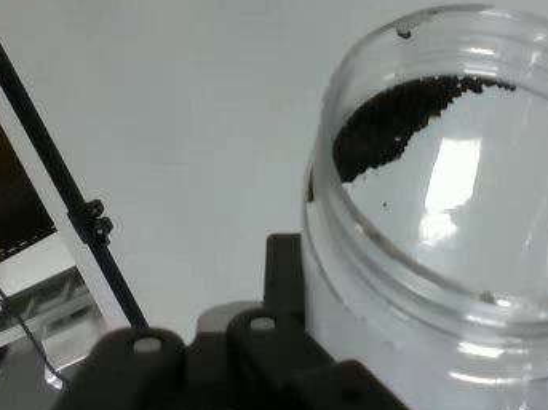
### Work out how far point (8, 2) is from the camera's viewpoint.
That's 105.8 cm.

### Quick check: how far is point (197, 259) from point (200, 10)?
About 29.2 cm apart.

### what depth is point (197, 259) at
About 113.9 cm from the camera.

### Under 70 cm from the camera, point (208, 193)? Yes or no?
no

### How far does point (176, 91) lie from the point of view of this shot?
Looks like 107.9 cm.

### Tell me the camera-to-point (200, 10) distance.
105.0 cm or so.

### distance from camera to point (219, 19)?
Around 105.3 cm.

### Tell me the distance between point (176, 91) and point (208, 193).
approx 12.4 cm

